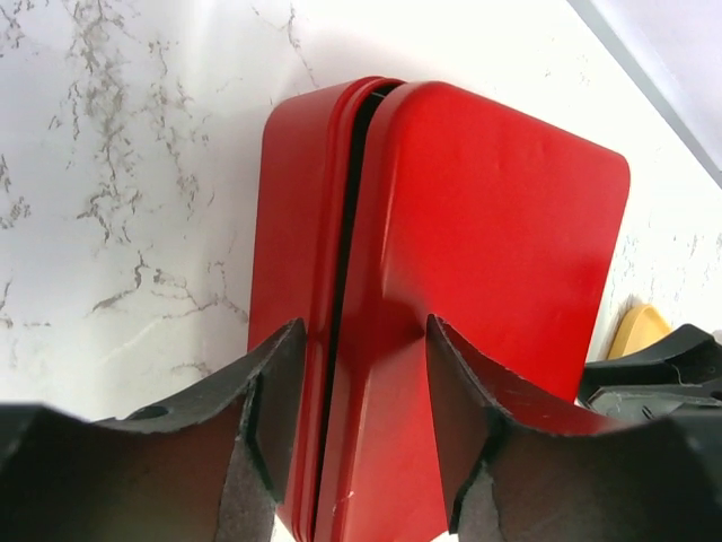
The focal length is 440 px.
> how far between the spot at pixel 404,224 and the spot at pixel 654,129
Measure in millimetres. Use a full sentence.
The straight-line distance between the spot at pixel 404,224 and the spot at pixel 654,129 is 395 millimetres.
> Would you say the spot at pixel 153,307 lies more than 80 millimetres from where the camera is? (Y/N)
Y
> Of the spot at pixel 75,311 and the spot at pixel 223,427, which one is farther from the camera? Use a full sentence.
Ranking the spot at pixel 223,427 and the spot at pixel 75,311 by depth, the farther comes out as the spot at pixel 75,311.
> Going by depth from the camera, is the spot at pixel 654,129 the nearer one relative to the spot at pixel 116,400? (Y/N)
N
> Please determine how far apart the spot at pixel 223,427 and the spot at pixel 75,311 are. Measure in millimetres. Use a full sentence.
A string stretched from the spot at pixel 223,427 to the spot at pixel 75,311 would measure 119 millimetres.
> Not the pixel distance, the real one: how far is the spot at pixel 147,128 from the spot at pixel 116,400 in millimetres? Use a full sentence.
The Euclidean distance from the spot at pixel 147,128 to the spot at pixel 116,400 measures 103 millimetres.
